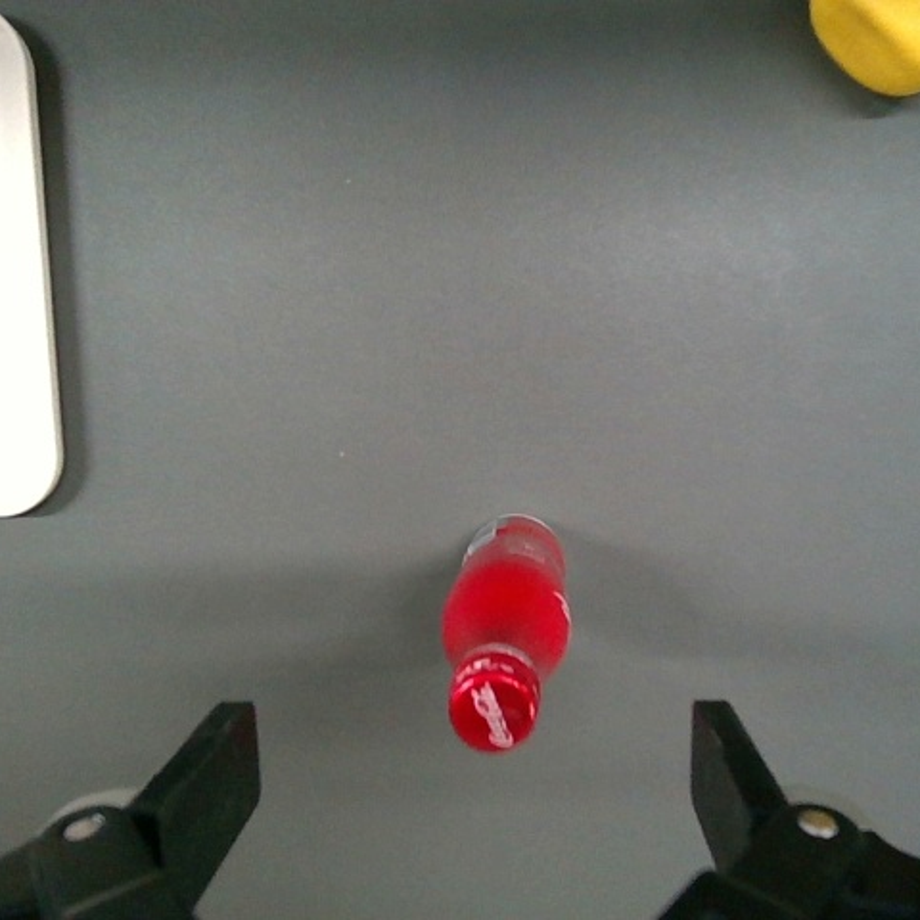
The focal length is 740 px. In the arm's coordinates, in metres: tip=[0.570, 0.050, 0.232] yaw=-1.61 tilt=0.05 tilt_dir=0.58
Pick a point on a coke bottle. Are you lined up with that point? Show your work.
Coke bottle: at (505, 635)
Spot straight below the gripper: (501, 557)
Error right in the picture ≈ 0.004 m
Error up in the picture ≈ -0.015 m
Picture right, in the arm's axes = (cos(yaw), sin(yaw)) = (cos(-1.61), sin(-1.61)) = (-0.039, -0.999)
Picture up, in the arm's axes = (-sin(yaw), cos(yaw)) = (0.999, -0.039)
Move = error right × picture right + error up × picture up = 0.004 × (-0.039, -0.999) + (-0.015) × (0.999, -0.039) = (-0.015, -0.003) m
Goal = tip + move = (0.570, 0.050) + (-0.015, -0.003) = (0.555, 0.047) m
Length of the move = √((-0.015)² + (-0.003)²) = 0.015 m
Lined up (within 0.02 m)? 0.015 < 0.02, so yes
